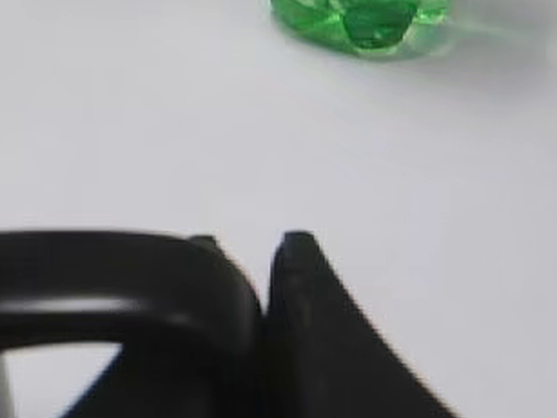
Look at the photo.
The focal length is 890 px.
(1) What's the length of the vector from the spot at pixel (410, 42) to the spot at pixel (271, 99)?
[A] 4.7 cm [B] 8.8 cm
Solution: [A] 4.7 cm
(2) what is distance between the spot at pixel (169, 384) and the spot at pixel (142, 171)
[A] 28.1 cm [B] 7.1 cm [C] 14.2 cm [D] 55.7 cm
Solution: [C] 14.2 cm
(3) Depth comparison between the spot at pixel (142, 171) and the spot at pixel (410, 42): which is farther?
[A] the spot at pixel (142, 171) [B] the spot at pixel (410, 42)
Solution: [B] the spot at pixel (410, 42)
(4) How far off is the spot at pixel (548, 133) from whoever took this picture?
[A] 23.5 cm [B] 16.5 cm [C] 11.6 cm [D] 33.5 cm
Solution: [A] 23.5 cm
(5) Which is further off, the spot at pixel (271, 99) or the spot at pixel (75, 393)?
[A] the spot at pixel (271, 99) [B] the spot at pixel (75, 393)
Solution: [A] the spot at pixel (271, 99)
(6) How far are the spot at pixel (66, 137) and the spot at pixel (75, 393) from each other?
[A] 7.8 cm [B] 16.4 cm
Solution: [A] 7.8 cm
(7) What's the range from the camera to the spot at pixel (169, 384)?
[A] 38.4 cm [B] 8.4 cm [C] 81.9 cm [D] 18.0 cm
Solution: [B] 8.4 cm
